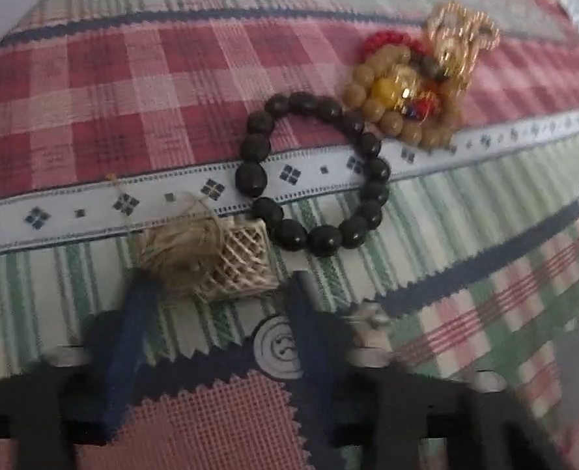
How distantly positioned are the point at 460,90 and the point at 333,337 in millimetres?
183

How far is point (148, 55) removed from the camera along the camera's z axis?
16.0 centimetres

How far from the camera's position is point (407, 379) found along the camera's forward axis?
0.078 meters

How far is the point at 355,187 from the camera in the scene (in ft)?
0.551

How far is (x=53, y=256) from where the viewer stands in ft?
0.380

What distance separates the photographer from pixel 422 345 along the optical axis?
149 mm

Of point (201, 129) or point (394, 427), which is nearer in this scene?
point (394, 427)

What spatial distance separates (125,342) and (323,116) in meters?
0.130

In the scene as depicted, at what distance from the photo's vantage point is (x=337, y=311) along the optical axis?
0.469 ft

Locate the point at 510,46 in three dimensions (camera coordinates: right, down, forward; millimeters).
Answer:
(205, -154, 287)

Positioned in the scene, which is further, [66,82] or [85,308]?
[66,82]

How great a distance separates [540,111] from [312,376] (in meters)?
0.283

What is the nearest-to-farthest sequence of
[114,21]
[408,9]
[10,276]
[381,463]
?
[381,463], [10,276], [114,21], [408,9]

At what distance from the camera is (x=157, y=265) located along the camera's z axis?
0.399 feet

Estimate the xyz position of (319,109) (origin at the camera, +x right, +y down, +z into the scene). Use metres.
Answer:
(0.014, -0.055, 0.172)

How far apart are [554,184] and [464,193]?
0.096 metres

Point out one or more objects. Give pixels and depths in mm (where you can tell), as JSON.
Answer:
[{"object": "tan bead bracelet", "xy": [395, 92]}, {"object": "gold chain", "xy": [463, 34]}, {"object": "straw-woven trinket", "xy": [202, 252], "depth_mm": 125}, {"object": "black bead bracelet", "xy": [316, 174]}]

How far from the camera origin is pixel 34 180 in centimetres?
12.2
